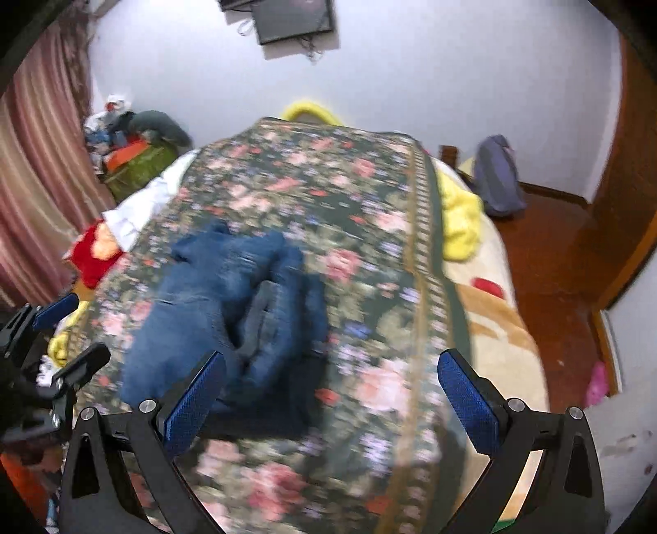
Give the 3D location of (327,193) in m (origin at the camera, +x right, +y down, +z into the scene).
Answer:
(-0.006, -0.146, 0.422)

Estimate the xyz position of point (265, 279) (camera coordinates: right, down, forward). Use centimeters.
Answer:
(-6.1, 0.2, 22.7)

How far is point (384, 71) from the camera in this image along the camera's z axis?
978 mm

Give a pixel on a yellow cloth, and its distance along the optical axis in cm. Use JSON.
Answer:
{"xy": [459, 222], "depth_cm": 38.3}

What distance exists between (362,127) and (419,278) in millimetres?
1316

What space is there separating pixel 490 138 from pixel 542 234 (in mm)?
624

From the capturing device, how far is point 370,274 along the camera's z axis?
30.0 cm

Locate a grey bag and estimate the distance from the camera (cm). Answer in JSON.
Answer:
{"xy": [497, 180], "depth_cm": 107.4}

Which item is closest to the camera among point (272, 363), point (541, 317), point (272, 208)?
point (272, 363)

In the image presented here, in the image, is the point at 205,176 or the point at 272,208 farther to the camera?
the point at 205,176

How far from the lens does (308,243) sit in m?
0.35

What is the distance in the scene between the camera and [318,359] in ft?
0.80

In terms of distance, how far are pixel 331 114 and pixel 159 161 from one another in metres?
1.18

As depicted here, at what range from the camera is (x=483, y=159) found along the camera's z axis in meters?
1.11

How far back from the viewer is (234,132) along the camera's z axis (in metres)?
1.36

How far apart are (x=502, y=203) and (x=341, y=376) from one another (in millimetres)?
1332

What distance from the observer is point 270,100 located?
1.19 meters

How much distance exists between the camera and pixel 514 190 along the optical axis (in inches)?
41.25

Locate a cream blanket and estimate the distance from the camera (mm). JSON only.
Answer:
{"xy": [500, 328], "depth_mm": 250}

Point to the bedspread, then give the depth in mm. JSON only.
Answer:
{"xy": [328, 185], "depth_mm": 449}

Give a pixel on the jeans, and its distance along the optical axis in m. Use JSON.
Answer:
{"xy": [230, 304], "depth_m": 0.195}

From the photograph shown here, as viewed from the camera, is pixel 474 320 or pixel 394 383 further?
pixel 474 320
